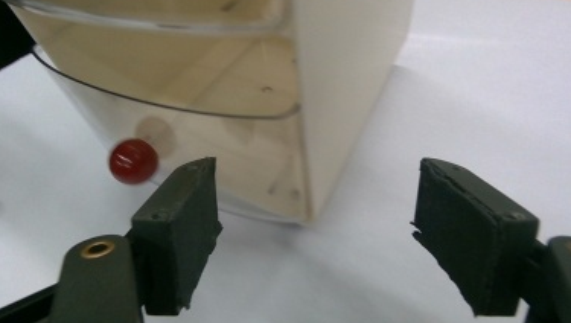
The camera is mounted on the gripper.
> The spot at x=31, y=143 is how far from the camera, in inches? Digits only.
8.9
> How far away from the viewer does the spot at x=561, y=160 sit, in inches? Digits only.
6.5
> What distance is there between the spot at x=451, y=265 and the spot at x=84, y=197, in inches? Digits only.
7.5
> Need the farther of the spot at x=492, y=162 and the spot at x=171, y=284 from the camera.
spot at x=492, y=162
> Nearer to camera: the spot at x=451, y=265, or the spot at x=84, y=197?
spot at x=451, y=265
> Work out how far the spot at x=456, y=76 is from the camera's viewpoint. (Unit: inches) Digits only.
8.5
